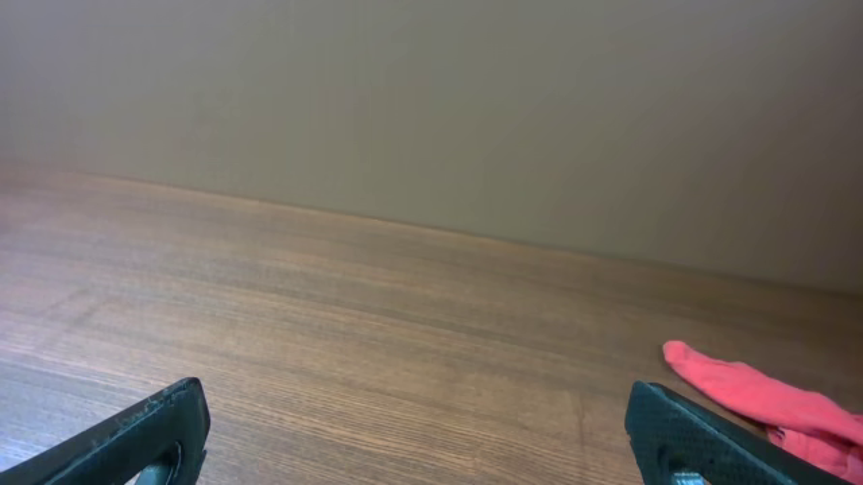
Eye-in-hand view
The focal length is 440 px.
The displacement from the fingertips to the red cloth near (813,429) in the end-effector frame is 0.293 m right, 0.197 m down and 0.172 m forward.
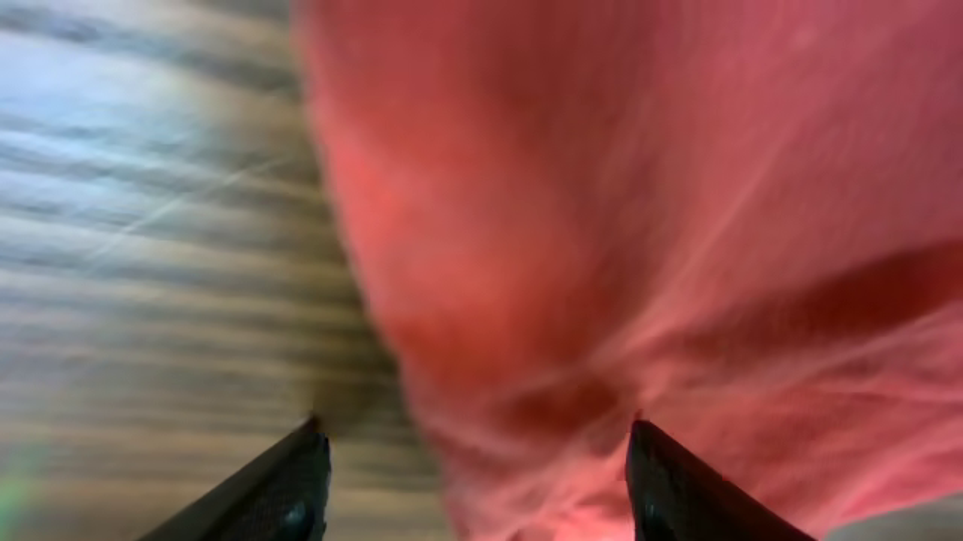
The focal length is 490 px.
The displacement from the fingertips to the red cloth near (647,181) in the end-effector frame is 0.023 m right, 0.054 m up and 0.006 m back.
